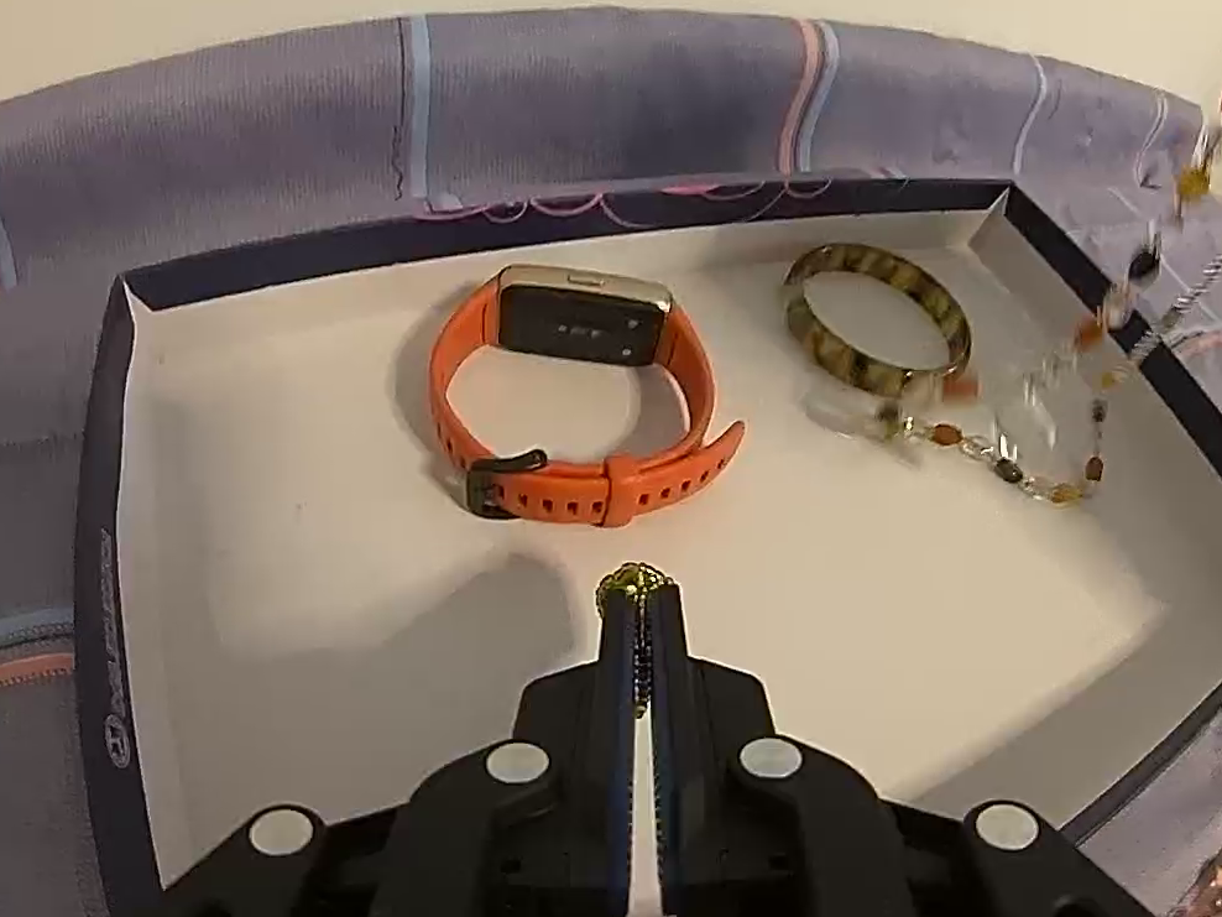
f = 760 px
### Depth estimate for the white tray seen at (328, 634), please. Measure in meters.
About 0.138 meters.

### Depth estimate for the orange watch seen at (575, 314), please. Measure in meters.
About 0.184 meters.

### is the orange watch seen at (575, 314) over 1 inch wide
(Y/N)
Y.

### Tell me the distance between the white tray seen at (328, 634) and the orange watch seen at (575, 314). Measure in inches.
About 3.7 inches.

